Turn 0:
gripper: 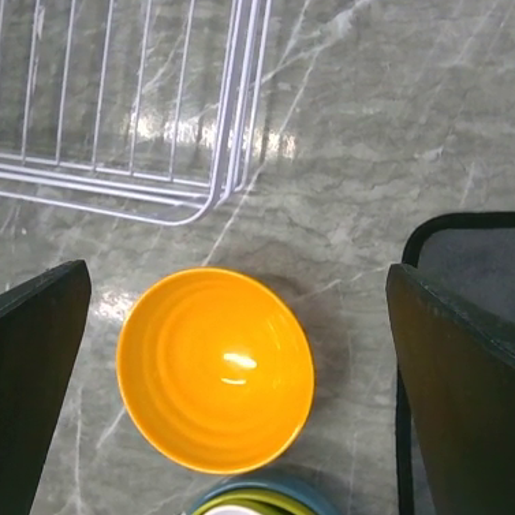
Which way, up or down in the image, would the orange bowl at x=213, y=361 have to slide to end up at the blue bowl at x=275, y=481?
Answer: down
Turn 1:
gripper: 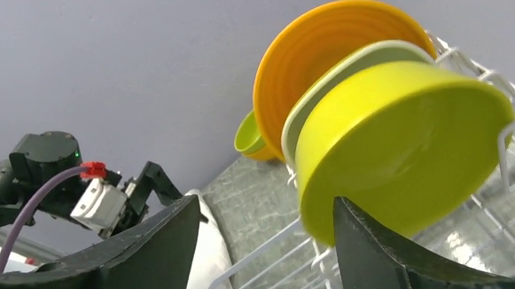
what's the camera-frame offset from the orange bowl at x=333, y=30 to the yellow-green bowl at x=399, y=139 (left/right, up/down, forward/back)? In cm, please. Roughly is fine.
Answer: right: 4 / down: 7 / back: 1
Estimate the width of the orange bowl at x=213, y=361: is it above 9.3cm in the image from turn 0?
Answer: yes
